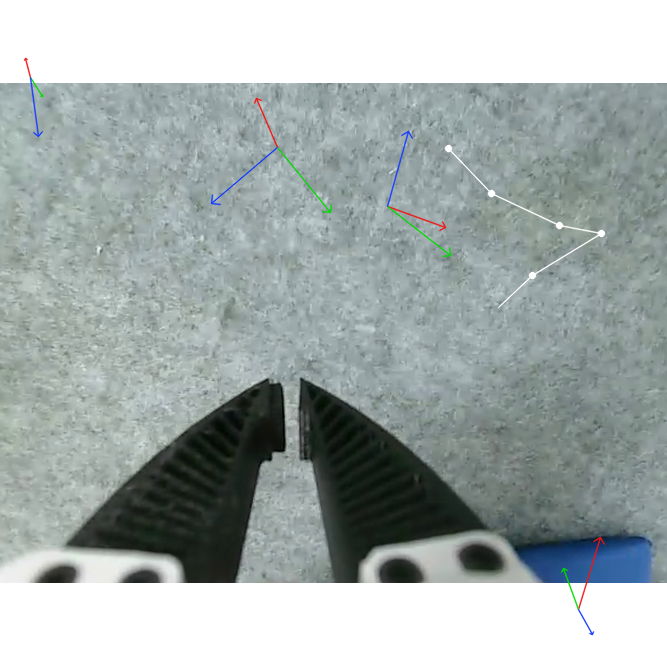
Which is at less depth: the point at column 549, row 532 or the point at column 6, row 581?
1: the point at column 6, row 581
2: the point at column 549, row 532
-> 1
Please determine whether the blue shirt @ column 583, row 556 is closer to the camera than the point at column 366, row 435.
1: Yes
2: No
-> 2
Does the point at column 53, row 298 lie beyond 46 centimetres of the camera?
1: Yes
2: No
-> 2
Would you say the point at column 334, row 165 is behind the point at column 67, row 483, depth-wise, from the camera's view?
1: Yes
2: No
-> 2
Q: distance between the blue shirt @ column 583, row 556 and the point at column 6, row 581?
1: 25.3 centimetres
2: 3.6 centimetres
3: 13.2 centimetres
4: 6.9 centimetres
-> 1
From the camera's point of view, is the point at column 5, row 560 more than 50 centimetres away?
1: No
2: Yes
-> 1
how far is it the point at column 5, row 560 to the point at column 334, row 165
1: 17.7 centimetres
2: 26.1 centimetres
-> 2
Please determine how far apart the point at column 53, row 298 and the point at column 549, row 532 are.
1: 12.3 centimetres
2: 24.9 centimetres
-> 2
